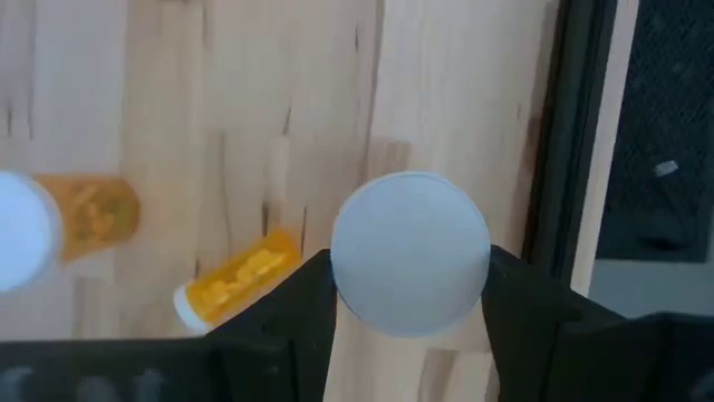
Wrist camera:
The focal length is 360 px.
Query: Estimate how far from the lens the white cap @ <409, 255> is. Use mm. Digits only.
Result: 94
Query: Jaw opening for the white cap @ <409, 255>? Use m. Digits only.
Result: 0.041
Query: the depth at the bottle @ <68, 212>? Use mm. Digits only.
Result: 140
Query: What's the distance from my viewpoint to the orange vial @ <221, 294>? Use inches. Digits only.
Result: 6.9
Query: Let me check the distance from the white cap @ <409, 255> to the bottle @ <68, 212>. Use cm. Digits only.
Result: 13.5
